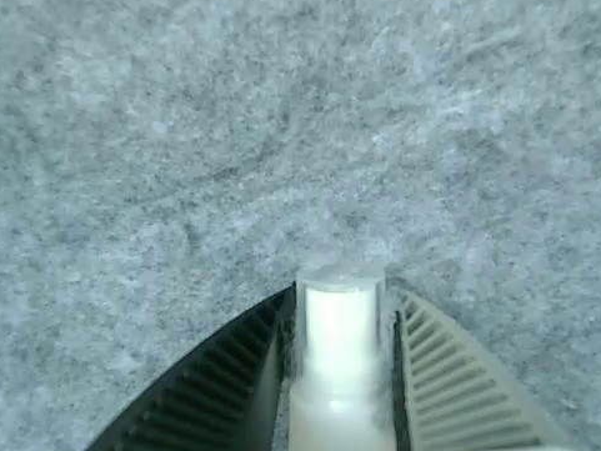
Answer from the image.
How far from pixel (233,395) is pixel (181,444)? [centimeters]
approximately 1.4 cm
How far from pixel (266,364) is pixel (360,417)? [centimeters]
approximately 2.5 cm
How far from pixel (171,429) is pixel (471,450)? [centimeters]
approximately 4.7 cm
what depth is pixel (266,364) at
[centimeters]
approximately 11.1 cm
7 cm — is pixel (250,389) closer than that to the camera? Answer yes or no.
no
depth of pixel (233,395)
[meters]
approximately 0.101 m
